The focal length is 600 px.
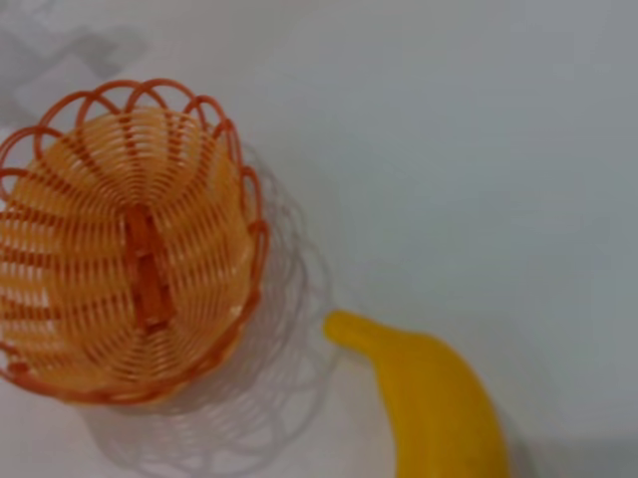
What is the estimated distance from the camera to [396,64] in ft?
1.160

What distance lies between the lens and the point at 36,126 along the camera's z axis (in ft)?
1.007

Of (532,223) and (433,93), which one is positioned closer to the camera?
(532,223)

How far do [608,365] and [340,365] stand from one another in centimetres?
9.8

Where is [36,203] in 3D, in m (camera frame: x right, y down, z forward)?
(-0.139, -0.018, 0.292)

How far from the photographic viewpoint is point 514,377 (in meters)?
0.224

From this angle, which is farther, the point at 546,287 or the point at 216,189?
the point at 216,189

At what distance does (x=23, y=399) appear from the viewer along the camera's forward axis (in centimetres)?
25.7

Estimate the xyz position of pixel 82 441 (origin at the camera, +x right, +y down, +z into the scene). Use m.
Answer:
(-0.095, 0.079, 0.239)

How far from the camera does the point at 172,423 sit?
23.7 centimetres

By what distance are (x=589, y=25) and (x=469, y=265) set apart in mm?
180

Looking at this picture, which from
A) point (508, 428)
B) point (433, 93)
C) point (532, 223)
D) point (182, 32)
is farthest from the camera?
point (182, 32)

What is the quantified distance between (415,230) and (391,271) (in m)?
0.025

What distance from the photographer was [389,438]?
218 millimetres

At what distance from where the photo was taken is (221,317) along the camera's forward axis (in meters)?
0.249

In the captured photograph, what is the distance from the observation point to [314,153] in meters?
0.319

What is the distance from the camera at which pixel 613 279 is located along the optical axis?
0.794 feet

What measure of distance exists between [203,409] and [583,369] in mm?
144

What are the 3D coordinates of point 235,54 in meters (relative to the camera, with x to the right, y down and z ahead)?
(-0.058, -0.119, 0.389)

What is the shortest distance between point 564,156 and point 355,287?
119mm

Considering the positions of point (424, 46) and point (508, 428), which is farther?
point (424, 46)

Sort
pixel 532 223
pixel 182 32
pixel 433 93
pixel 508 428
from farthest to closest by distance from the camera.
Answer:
1. pixel 182 32
2. pixel 433 93
3. pixel 532 223
4. pixel 508 428

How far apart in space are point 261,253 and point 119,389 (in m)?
0.081
